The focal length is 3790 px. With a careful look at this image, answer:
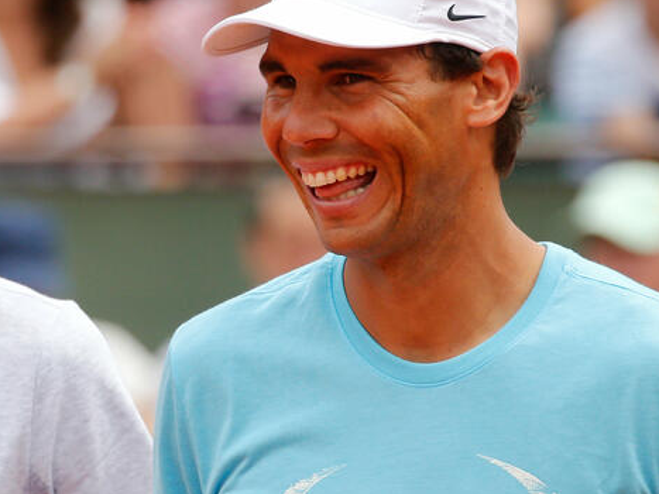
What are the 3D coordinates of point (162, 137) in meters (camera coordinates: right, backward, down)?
(-0.63, -14.40, -0.42)

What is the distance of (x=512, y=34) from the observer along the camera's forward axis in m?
5.44

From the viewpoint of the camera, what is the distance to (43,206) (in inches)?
552

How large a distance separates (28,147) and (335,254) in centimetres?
899

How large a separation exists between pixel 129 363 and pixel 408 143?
7.38 m

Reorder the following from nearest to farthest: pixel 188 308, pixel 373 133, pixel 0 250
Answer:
pixel 373 133 → pixel 0 250 → pixel 188 308

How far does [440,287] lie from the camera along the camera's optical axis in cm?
534

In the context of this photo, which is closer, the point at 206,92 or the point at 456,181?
the point at 456,181

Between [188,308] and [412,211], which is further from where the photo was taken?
[188,308]

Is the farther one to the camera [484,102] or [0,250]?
[0,250]

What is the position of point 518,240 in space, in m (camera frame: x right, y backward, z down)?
(0.27, -5.44, -0.01)

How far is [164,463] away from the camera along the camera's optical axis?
18.5ft

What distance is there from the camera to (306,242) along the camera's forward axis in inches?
510

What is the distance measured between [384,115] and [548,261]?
37cm

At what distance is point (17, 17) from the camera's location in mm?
14817

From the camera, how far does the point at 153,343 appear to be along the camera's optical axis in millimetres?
14357

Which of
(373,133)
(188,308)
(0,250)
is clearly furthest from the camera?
(188,308)

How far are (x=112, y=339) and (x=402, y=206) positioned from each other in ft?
25.4

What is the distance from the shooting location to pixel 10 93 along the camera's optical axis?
48.3ft

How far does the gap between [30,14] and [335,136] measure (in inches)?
382

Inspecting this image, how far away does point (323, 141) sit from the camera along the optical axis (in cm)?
525

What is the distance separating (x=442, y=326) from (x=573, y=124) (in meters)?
10.2

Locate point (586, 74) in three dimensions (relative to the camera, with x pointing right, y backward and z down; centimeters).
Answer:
(106, -1569, -71)
